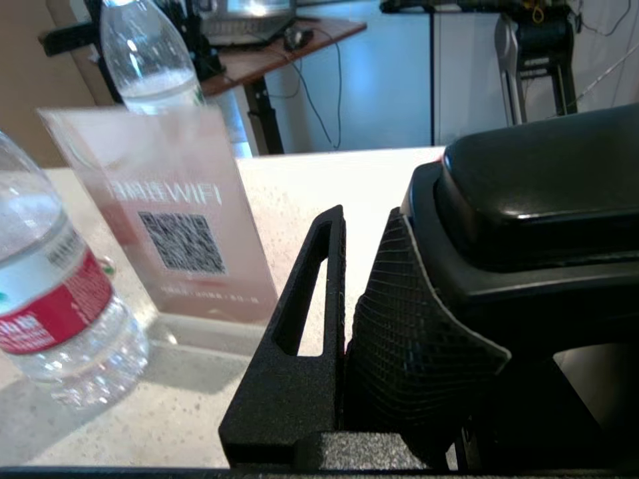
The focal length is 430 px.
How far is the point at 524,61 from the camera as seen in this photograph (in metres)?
1.121

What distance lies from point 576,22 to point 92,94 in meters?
2.324

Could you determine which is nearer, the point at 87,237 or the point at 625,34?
the point at 87,237

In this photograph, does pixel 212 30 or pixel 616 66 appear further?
pixel 616 66

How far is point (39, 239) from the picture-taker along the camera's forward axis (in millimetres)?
211

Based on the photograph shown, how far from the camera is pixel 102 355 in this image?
0.259 m

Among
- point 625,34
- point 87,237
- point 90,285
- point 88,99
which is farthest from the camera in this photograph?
point 88,99

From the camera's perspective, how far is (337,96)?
5.282ft

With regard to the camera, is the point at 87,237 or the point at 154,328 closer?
the point at 154,328

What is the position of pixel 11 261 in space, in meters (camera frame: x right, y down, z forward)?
(-0.139, 0.010, 0.204)

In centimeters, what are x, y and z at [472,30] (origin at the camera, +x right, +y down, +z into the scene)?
(50.4, -68.9, 139.1)

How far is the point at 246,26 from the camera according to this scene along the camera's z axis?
3.743ft

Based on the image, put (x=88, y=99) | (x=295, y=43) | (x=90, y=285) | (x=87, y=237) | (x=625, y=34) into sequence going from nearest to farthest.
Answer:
(x=90, y=285)
(x=87, y=237)
(x=295, y=43)
(x=625, y=34)
(x=88, y=99)

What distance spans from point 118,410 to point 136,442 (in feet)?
0.094

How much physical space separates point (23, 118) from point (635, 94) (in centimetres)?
252.3

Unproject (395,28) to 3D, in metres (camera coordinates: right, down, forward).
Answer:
(0.253, -0.702, 1.424)

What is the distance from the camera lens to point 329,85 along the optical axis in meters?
1.587

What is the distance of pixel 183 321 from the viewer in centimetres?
31.2

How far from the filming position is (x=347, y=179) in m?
0.434

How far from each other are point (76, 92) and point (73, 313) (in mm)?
2507

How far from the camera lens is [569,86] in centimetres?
115.0

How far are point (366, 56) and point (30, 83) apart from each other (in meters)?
1.613

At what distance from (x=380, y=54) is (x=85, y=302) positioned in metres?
1.457
